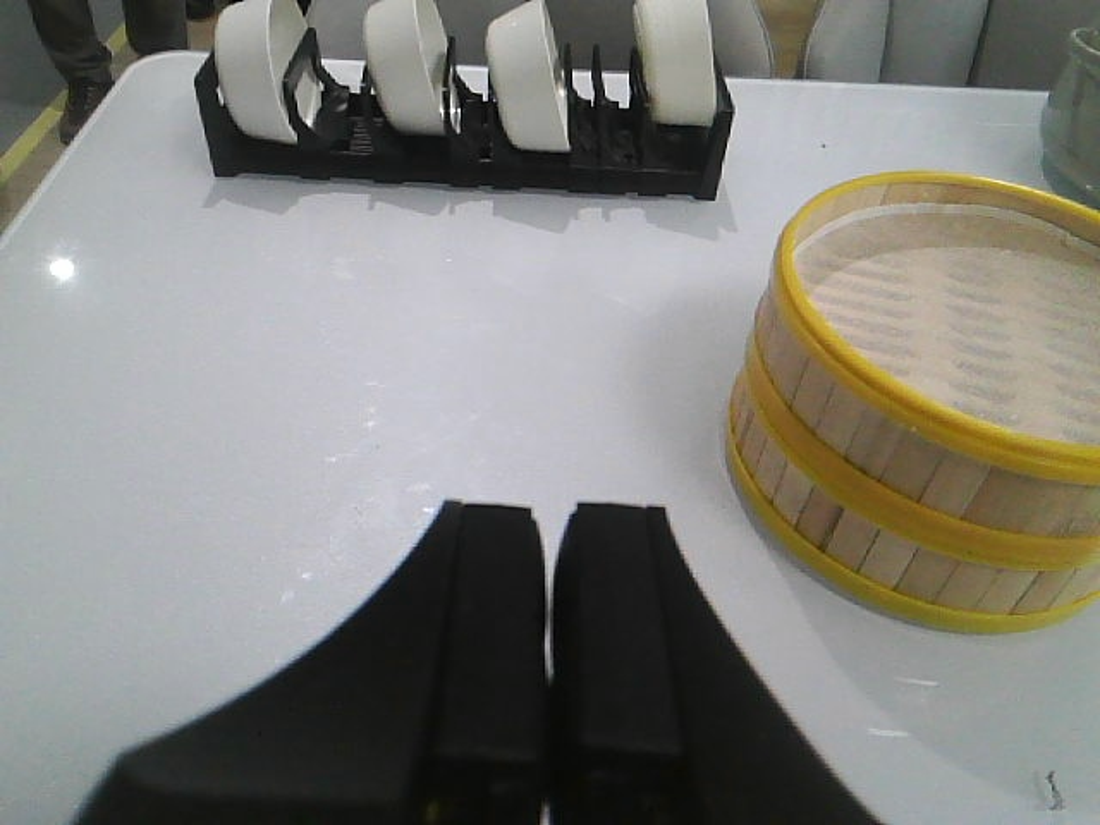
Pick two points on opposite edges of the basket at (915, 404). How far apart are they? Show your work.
Physical span ≈ 23.1 cm
Opposite edges: (913, 172), (913, 619)
Span in the image = 619 - 172 = 447 px
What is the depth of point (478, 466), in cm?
47.4
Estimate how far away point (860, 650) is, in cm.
40.6
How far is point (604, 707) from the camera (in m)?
0.076
